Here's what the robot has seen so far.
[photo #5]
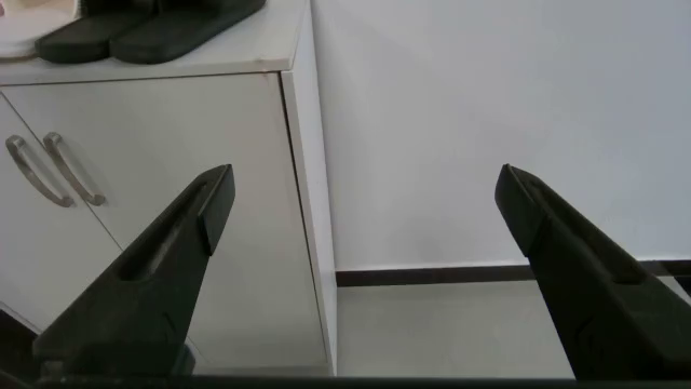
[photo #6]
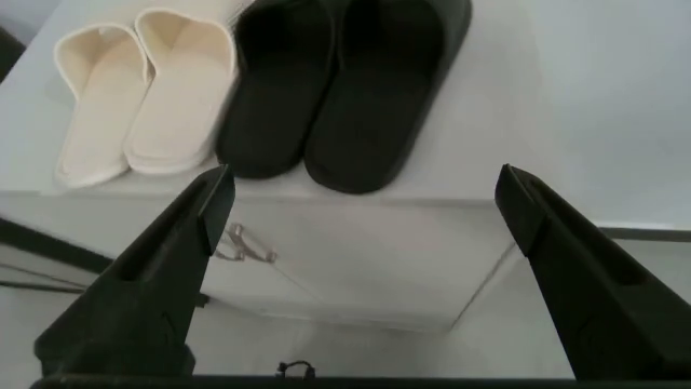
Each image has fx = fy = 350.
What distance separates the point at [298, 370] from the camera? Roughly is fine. 93 cm.
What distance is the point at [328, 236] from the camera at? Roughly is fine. 42 cm.
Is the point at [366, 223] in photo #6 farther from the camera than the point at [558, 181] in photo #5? No.
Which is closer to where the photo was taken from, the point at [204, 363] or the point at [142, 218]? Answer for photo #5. The point at [142, 218].
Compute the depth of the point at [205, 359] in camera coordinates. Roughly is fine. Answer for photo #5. 87 cm.
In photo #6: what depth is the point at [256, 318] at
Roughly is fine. 103 cm.
